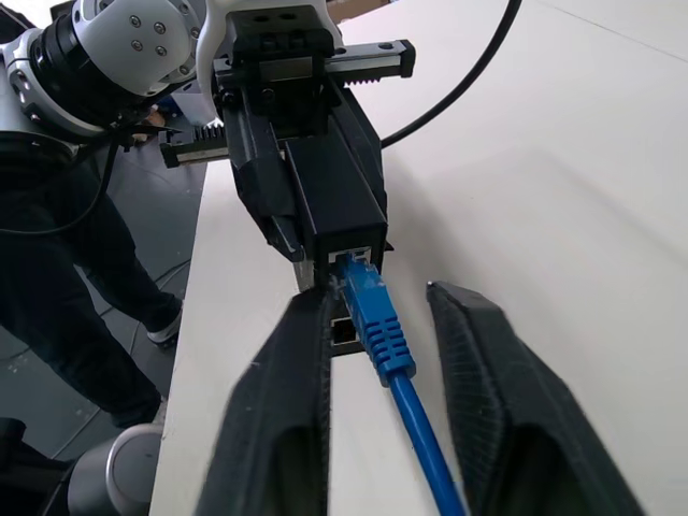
Prompt: In terms of depth, which comes first from the camera: point (199, 154) or point (473, 302)?
Response: point (473, 302)

Prompt: In terms of depth, which comes first from the camera: point (403, 58) or point (131, 103)?
Response: point (403, 58)

Prompt: In terms of depth, which comes first from the camera: point (68, 91) or point (299, 346)?
Response: point (299, 346)

Prompt: Distance of point (296, 323) from the lens (centimetres)?
Response: 7 cm

Prompt: Point (68, 91) to point (199, 154), how far (centimetres)?
Response: 11 cm

Prompt: How distant is point (131, 103) from point (403, 58) (centimetres)?
Response: 16 cm

